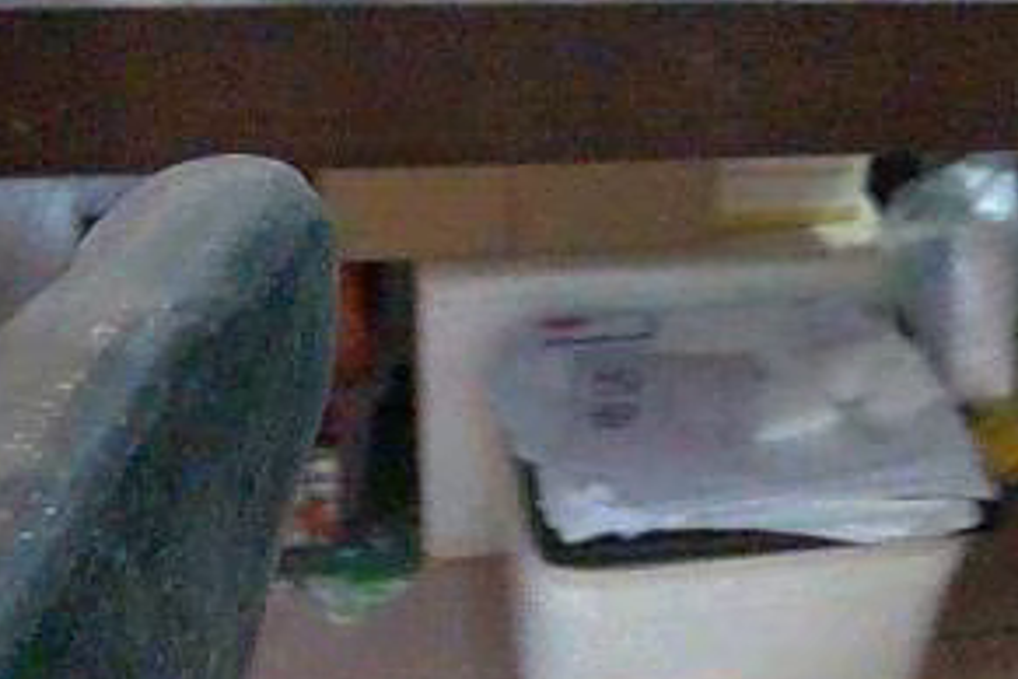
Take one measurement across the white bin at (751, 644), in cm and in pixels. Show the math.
Physical span ~ 29.5 cm
Opposite edges: (519, 637), (925, 650)
Apparent span = sqrt((925 - 519)**2 + (650 - 637)**2) = 406 px
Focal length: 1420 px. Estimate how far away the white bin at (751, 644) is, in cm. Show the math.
Depth = focal length * physical span / apparent span = 1420 * 29.5 / 406 = 103.2 cm
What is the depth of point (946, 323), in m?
1.088
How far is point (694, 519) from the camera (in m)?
0.910
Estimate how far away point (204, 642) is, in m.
0.078
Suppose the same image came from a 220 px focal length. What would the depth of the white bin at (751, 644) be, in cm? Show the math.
Depth = focal length * physical span / apparent span = 220 * 29.5 / 406 = 16.0 cm
